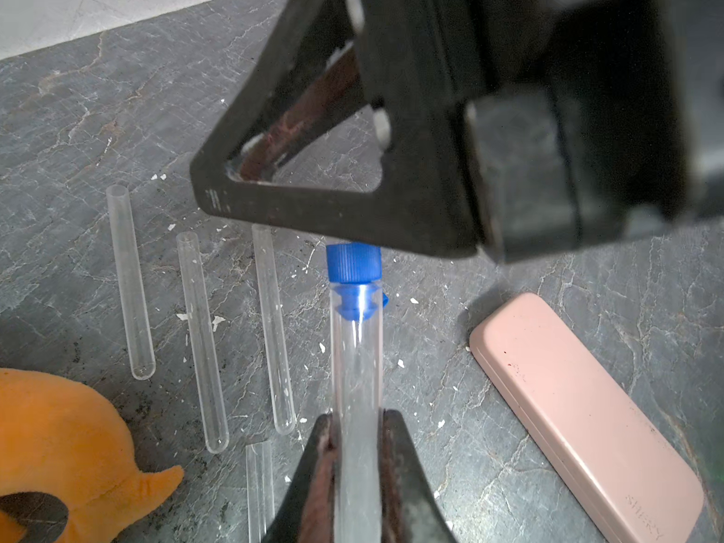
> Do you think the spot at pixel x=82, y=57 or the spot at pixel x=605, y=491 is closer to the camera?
spot at pixel x=605, y=491
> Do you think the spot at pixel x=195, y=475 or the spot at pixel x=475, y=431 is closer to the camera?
spot at pixel x=195, y=475
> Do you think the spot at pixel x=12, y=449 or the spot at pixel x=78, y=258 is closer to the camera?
spot at pixel x=12, y=449
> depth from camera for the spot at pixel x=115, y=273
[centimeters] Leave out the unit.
23.7
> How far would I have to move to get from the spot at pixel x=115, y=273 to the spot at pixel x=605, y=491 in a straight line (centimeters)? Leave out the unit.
36.7
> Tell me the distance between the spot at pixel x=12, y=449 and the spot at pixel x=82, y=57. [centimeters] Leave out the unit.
36.1
